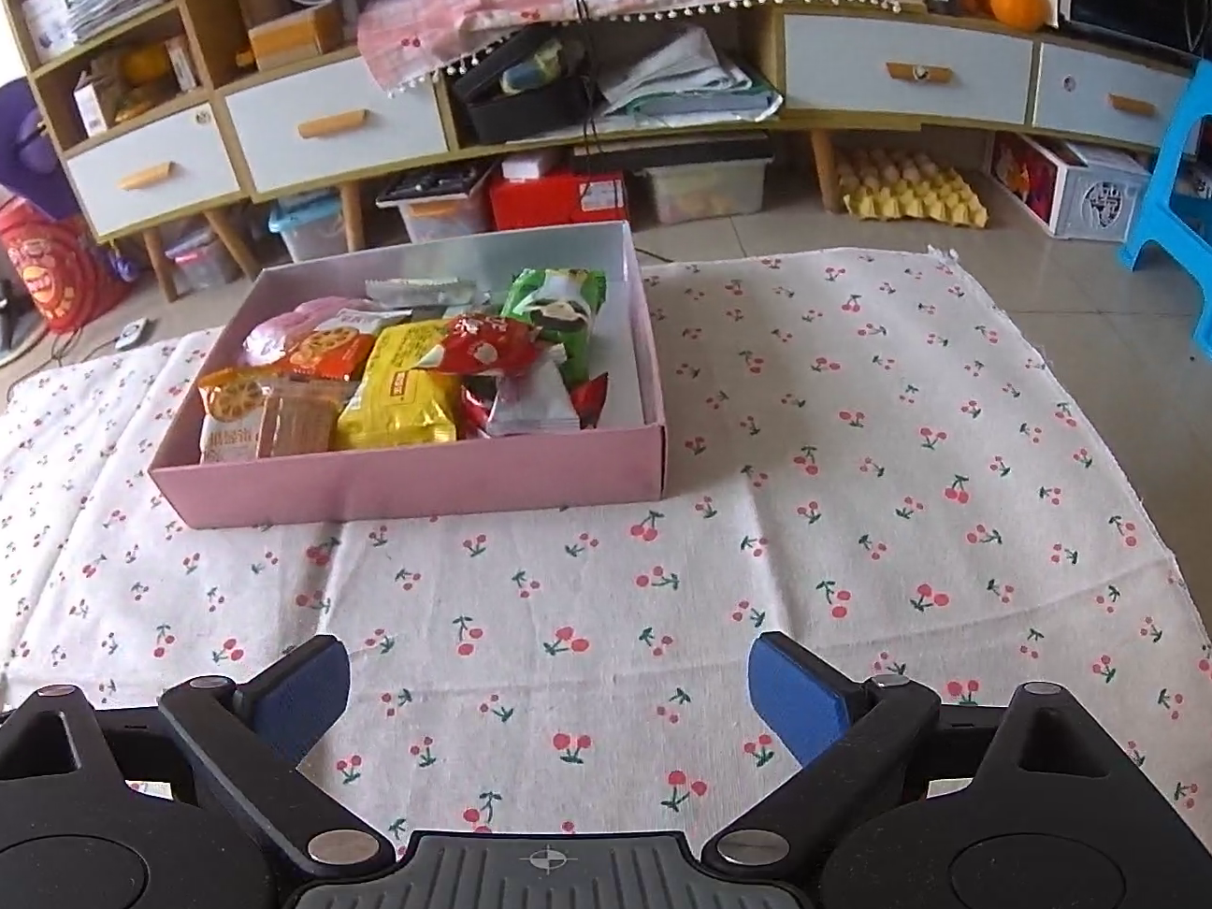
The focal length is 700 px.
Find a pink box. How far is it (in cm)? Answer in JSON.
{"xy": [607, 465], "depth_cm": 29.8}
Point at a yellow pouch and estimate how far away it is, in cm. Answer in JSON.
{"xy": [399, 406], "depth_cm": 30.8}
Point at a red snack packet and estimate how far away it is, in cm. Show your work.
Location: (478, 342)
Edge pixels: (437, 344), (537, 346)
Size in pixels = √((537 - 437)² + (346 - 344)²) = 100 px
Actual size ≈ 4.4 cm
Depth = focal length × actual size / size in pixels = 700 × 4.4 / 100 = 30.8 cm
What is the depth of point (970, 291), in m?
0.382
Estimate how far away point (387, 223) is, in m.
1.249
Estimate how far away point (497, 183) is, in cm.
110.5
